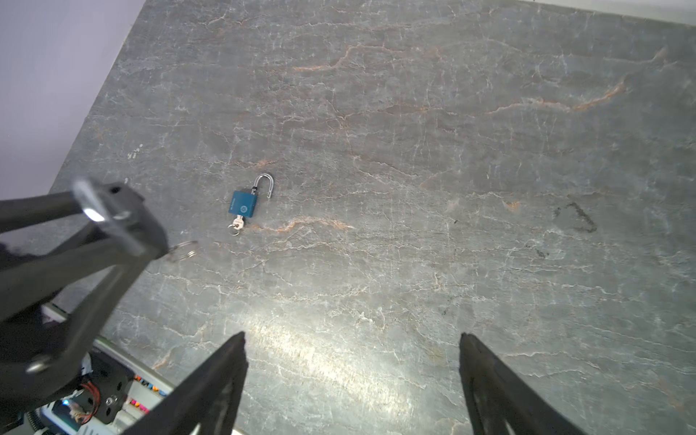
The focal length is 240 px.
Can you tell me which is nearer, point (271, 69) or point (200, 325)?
point (200, 325)

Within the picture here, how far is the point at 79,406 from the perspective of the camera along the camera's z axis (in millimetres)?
373

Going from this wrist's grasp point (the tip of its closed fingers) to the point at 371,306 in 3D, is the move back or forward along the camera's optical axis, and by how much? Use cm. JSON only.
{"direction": "forward", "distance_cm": 24.2}

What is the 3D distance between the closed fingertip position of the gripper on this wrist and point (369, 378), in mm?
278

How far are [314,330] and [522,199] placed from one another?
0.332 m

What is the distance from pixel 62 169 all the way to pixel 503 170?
798 mm

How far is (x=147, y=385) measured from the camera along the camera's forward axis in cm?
37.6

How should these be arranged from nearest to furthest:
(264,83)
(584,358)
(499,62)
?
(584,358)
(499,62)
(264,83)

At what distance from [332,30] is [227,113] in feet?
0.766

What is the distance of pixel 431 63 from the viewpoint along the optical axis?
1.271ft

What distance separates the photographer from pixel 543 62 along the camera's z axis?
0.358m

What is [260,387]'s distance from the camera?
13.49 inches

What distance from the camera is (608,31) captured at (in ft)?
1.149

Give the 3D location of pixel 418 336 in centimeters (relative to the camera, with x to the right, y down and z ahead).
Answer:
(8.8, 15.6, 32.0)

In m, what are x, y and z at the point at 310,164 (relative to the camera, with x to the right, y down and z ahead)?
(-0.066, -0.067, 0.391)

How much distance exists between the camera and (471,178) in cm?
34.5

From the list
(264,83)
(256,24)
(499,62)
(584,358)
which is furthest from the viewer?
(256,24)

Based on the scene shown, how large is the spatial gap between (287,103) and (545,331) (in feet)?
1.580

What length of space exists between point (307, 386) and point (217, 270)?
0.688ft

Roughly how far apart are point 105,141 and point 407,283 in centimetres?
61.8

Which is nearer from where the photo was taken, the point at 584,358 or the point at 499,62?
the point at 584,358

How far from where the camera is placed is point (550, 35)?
0.364m

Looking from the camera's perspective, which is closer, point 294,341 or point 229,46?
point 294,341

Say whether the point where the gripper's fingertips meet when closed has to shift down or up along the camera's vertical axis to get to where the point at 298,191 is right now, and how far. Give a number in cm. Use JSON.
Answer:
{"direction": "up", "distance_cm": 7.7}

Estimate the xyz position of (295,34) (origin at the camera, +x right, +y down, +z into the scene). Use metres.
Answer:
(-0.103, -0.299, 0.444)

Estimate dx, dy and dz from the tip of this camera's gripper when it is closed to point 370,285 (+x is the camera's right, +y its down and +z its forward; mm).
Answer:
(27, 50, 248)

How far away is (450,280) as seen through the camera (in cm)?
32.6
